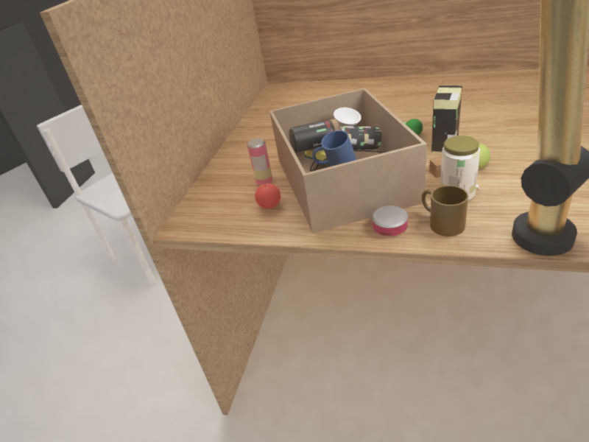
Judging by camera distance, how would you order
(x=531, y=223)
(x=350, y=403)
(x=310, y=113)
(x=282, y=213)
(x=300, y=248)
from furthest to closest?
(x=350, y=403) → (x=310, y=113) → (x=282, y=213) → (x=300, y=248) → (x=531, y=223)

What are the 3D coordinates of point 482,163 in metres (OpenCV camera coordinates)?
(0.502, -0.154, 1.206)

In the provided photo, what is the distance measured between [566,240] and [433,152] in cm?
50.1

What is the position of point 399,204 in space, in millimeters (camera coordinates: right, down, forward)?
(264, -42, 1138)

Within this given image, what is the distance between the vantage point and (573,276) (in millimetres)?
1998

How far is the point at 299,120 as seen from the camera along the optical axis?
1.373 m

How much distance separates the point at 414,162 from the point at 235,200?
511 millimetres

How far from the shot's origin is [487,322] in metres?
1.876

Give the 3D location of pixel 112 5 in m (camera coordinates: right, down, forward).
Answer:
(-0.413, -0.488, 1.024)

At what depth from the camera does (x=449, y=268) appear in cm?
214.7

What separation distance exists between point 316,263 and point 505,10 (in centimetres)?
135.2

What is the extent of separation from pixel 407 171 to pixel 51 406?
5.690 feet

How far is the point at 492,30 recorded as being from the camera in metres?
1.663

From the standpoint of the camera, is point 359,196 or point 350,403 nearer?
point 359,196

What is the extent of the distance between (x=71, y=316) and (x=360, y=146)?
1.779m

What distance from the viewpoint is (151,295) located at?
2.308 meters

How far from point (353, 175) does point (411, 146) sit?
0.499 ft

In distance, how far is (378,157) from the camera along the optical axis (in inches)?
41.09

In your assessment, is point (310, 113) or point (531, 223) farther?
point (310, 113)

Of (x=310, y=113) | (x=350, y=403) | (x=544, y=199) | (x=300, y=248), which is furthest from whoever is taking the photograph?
(x=350, y=403)

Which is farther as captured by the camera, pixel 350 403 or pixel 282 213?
pixel 350 403

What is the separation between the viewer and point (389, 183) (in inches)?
43.04

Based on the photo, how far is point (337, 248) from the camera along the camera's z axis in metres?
1.067
